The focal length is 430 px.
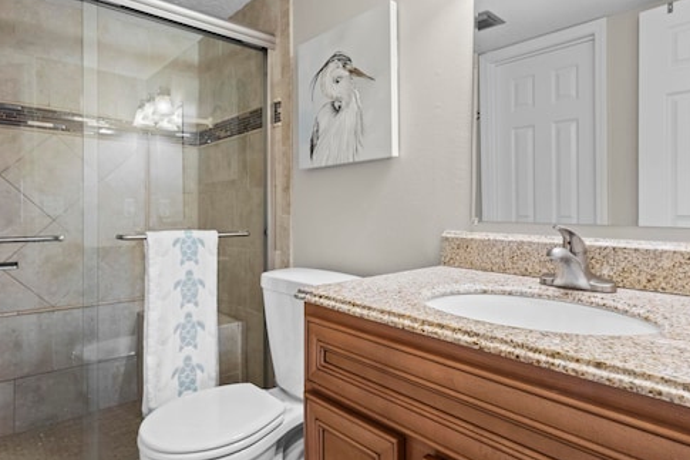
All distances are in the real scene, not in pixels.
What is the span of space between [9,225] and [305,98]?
4.63 feet

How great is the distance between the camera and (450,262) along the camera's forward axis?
128 cm

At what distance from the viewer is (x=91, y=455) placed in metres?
1.69

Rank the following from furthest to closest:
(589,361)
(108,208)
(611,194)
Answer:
(108,208) → (611,194) → (589,361)

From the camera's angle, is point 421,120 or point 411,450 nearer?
point 411,450

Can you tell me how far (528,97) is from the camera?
3.81 feet

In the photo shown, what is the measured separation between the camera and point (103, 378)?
187cm

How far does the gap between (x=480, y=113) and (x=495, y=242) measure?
0.39 m

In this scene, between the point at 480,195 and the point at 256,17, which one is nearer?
the point at 480,195

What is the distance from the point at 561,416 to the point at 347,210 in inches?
48.0

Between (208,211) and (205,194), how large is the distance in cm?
8

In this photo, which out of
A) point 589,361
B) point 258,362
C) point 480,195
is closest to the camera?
point 589,361

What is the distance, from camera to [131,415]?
1849 mm

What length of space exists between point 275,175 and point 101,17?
37.4 inches

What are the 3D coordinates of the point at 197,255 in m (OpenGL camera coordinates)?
(-0.62, -0.11, -1.79)

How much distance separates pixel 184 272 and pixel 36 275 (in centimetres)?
78

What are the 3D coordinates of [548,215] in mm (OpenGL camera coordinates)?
(531, 38, -1125)

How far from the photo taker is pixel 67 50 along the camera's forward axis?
69.6 inches

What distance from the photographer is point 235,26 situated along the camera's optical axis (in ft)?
6.30

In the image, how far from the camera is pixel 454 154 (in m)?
1.32

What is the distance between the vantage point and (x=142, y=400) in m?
1.74

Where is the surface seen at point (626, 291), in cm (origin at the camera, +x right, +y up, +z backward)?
(60, -13, -92)

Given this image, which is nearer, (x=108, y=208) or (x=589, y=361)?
(x=589, y=361)
